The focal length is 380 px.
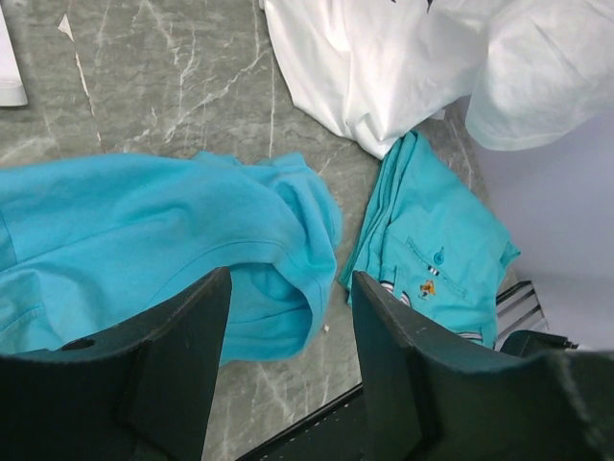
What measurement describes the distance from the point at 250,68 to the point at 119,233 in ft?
0.868

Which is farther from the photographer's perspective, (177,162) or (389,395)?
(177,162)

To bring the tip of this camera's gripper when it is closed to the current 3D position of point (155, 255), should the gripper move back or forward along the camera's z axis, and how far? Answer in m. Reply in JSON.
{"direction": "forward", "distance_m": 0.133}

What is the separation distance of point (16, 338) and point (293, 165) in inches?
10.31

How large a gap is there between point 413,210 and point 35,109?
0.413 m

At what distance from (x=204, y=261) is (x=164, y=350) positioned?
0.707ft

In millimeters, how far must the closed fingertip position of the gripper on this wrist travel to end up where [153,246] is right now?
172

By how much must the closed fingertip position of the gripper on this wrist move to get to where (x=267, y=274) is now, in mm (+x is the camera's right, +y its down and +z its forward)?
(-29, 19, 191)

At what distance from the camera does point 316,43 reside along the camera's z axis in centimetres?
45.4

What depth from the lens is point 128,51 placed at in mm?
362

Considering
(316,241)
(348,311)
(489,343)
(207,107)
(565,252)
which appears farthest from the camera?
(565,252)

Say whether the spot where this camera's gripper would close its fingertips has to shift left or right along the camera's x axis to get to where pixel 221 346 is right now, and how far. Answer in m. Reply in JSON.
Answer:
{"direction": "left", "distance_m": 0.025}

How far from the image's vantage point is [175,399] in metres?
0.089

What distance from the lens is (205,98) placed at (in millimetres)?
398

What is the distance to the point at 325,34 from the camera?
1.571 ft

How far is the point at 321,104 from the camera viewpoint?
47.3 cm

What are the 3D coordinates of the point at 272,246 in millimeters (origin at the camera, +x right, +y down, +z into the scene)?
(-26, 11, 298)

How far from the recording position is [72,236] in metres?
0.274

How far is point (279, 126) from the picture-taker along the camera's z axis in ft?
1.455

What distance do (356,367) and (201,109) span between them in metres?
0.329

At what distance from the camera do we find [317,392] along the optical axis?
1.291 feet

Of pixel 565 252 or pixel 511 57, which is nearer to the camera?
pixel 511 57

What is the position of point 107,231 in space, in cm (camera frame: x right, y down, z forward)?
(-14.5, -0.1, 27.4)

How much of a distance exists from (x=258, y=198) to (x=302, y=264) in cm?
7.8

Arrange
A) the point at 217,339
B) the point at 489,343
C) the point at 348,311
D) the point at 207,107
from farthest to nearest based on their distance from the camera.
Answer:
1. the point at 489,343
2. the point at 348,311
3. the point at 207,107
4. the point at 217,339

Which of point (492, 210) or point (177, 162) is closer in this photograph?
point (177, 162)

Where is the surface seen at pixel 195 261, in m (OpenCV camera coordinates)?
(-0.086, 0.022, 0.291)
